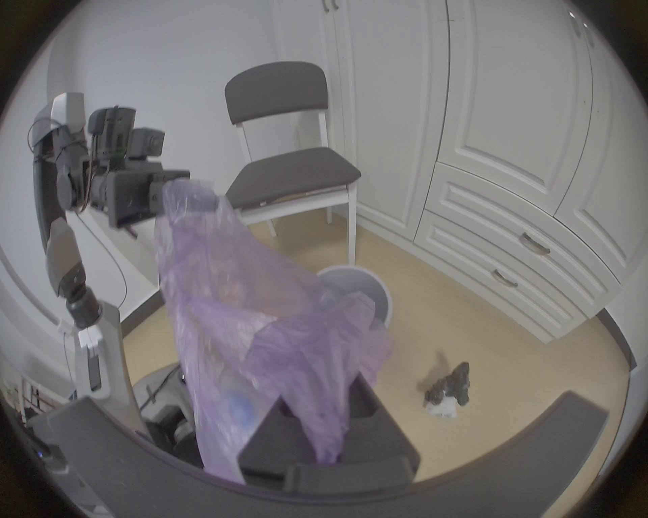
> Is point column 397, row 264 farther from the camera than point column 348, row 186, or is it the other way around?
point column 397, row 264
> Distance of point column 320, row 206 from the lens?
49.5 cm
> Camera distance of point column 474, row 321?
53.3 cm
